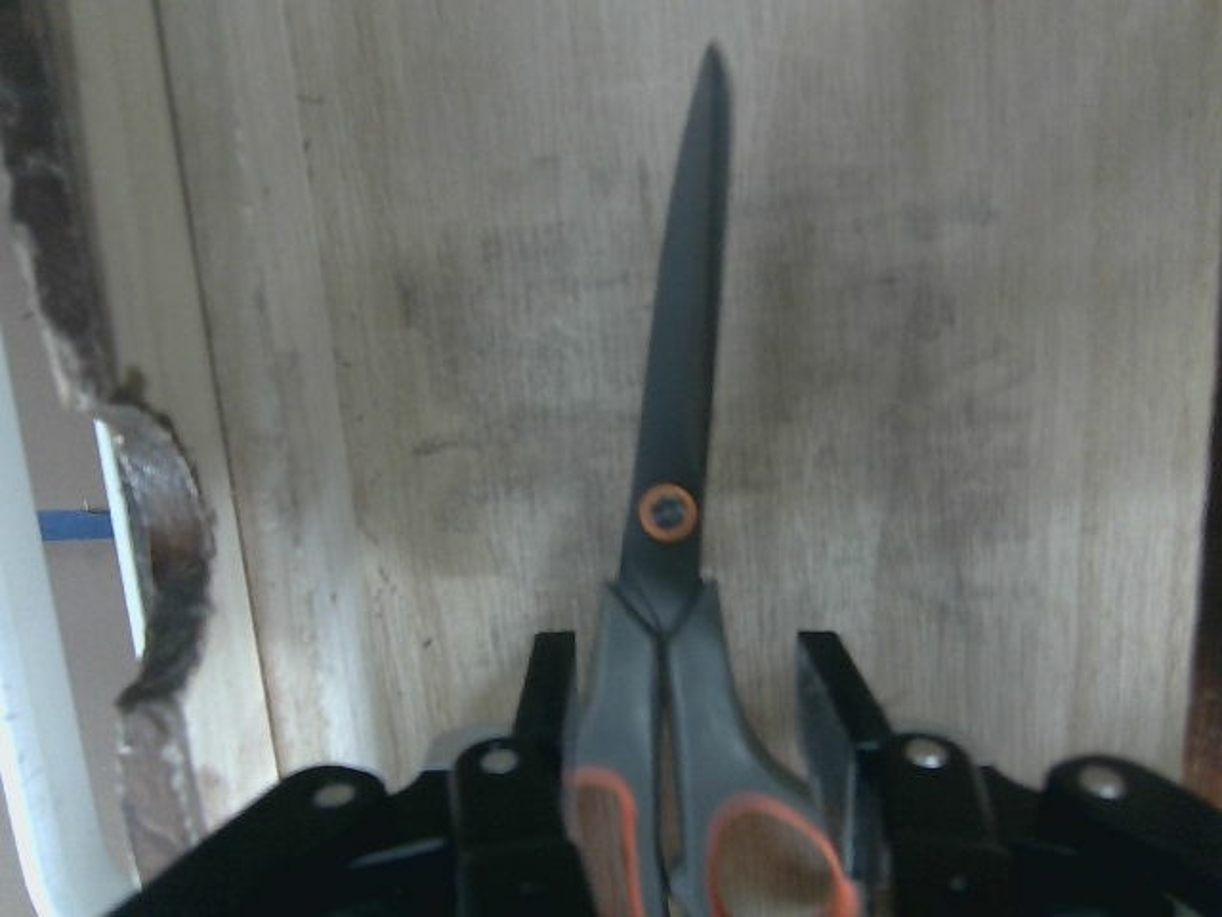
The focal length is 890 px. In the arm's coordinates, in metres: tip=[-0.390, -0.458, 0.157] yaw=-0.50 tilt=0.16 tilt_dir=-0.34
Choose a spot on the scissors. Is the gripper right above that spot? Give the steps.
Scissors: at (682, 419)
Spot straight below the gripper: (677, 647)
Error right in the image ≈ 0.003 m
Error up in the image ≈ 0.043 m
Image right, in the arm's axes = (cos(yaw), sin(yaw)) = (cos(-0.50), sin(-0.50)) = (0.878, -0.479)
Image up, in the arm's axes = (-sin(yaw), cos(yaw)) = (0.479, 0.878)
Move = error right × image right + error up × image up = 0.003 × (0.878, -0.479) + 0.043 × (0.479, 0.878) = (0.023, 0.036) m
Target = tip + move = (-0.390, -0.458) + (0.023, 0.036) = (-0.367, -0.422) m
Length of the move = √(0.023² + 0.036²) = 0.043 m
Lined up (within 0.02 m)? 0.043 ≥ 0.02, so no
